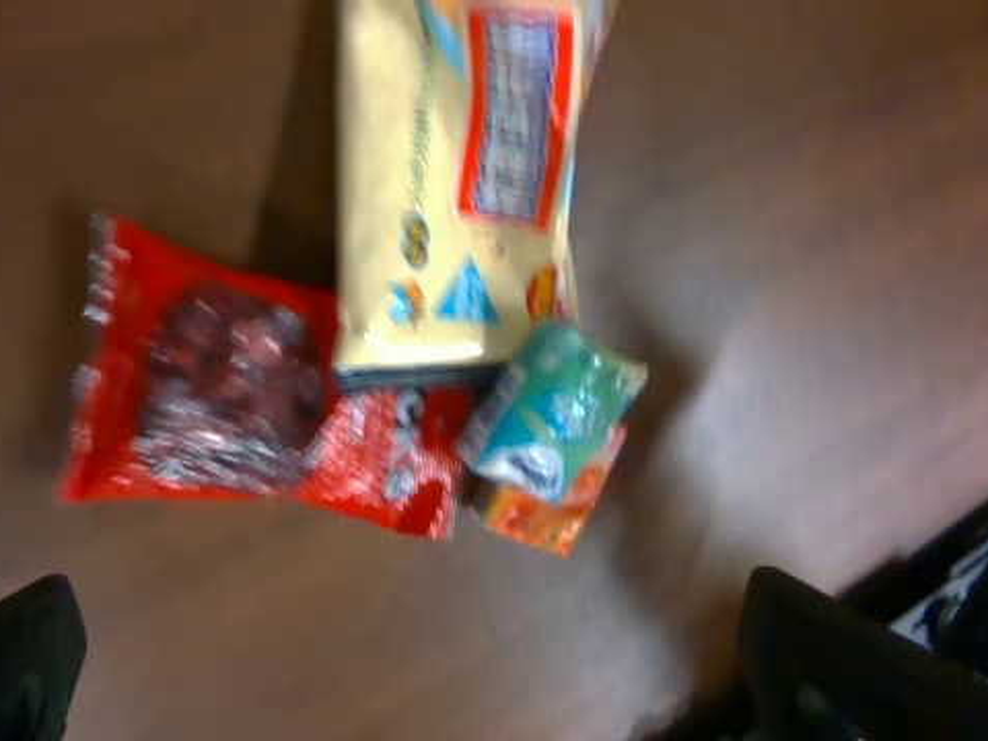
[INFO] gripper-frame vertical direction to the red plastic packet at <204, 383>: down
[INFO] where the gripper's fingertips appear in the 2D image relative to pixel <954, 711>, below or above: above
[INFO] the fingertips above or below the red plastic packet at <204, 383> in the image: below
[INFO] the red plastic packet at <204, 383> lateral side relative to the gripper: left
